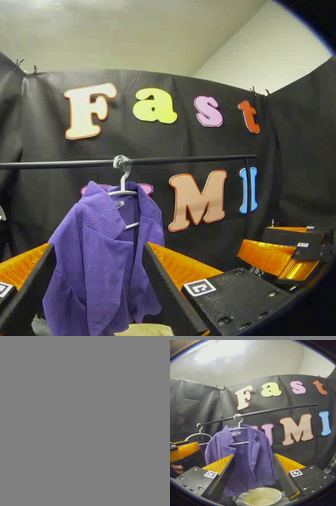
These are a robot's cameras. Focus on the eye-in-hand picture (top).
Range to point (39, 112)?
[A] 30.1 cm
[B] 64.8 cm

B

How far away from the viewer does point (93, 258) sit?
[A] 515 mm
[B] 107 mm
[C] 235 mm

C

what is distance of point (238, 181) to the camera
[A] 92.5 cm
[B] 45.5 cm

A

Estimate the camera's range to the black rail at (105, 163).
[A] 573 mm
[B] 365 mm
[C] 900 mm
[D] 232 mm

B

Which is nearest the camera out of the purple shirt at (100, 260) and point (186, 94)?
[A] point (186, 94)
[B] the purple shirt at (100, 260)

B

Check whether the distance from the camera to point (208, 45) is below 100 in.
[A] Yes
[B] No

A

